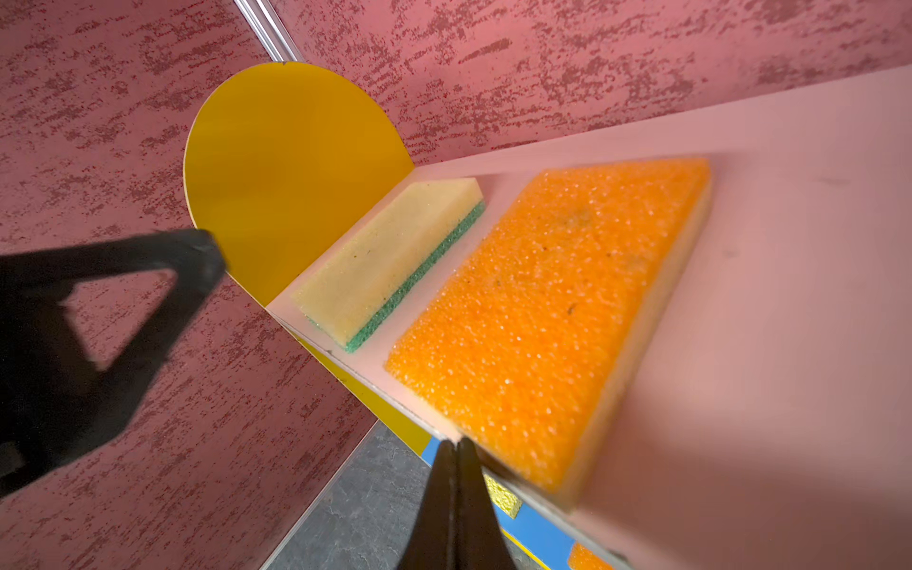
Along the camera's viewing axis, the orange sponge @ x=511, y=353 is 99 mm out.
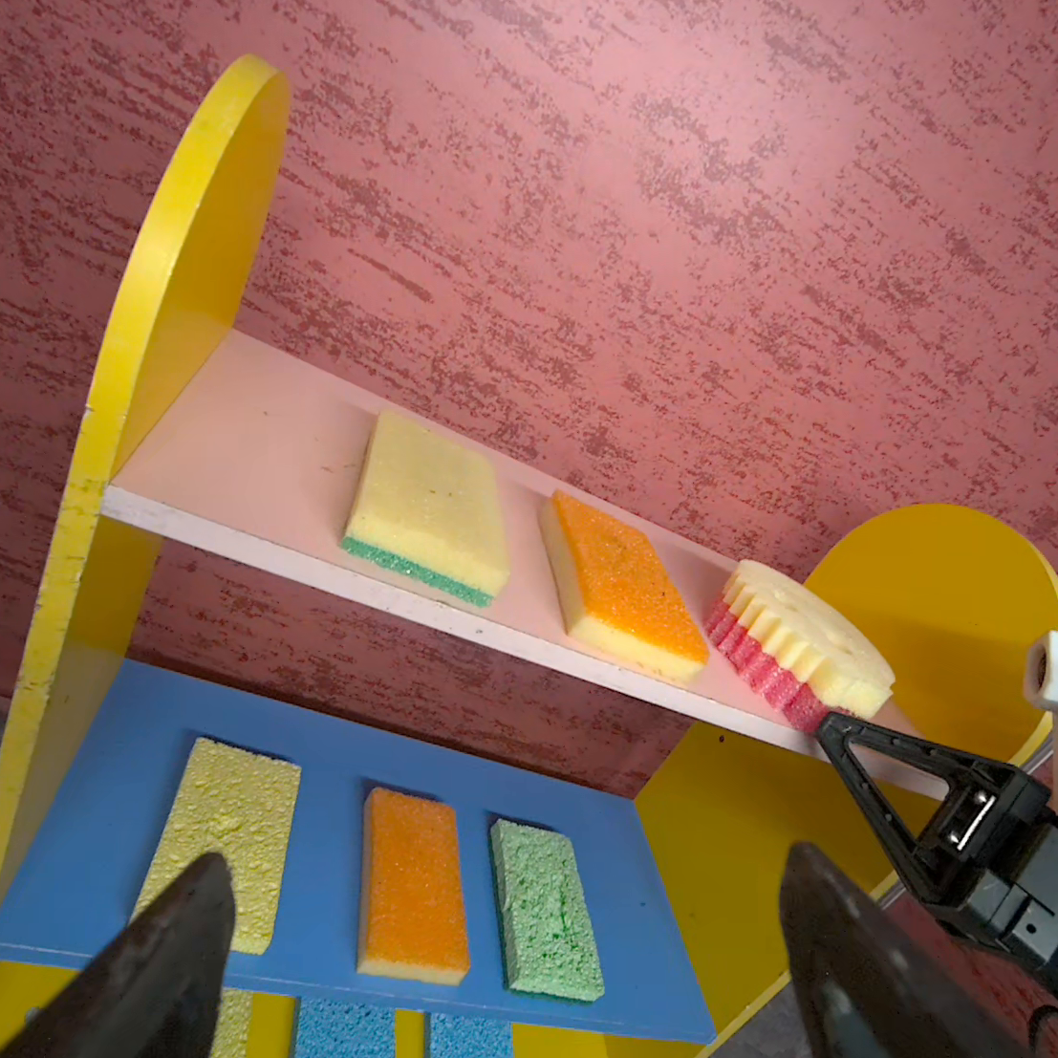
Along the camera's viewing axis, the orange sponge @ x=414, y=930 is 418 mm out.
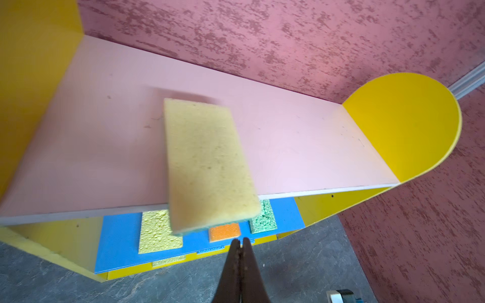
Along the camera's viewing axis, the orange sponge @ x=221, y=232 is 379 mm out.
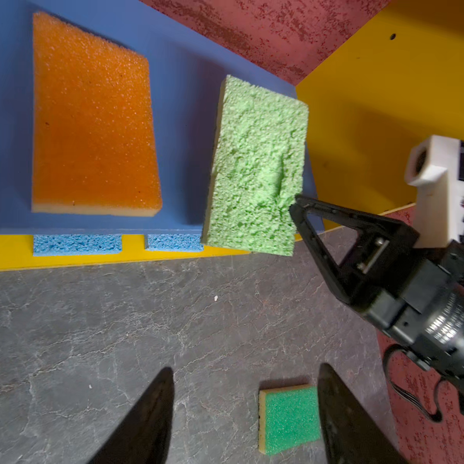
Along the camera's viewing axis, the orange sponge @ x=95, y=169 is 160 mm out.
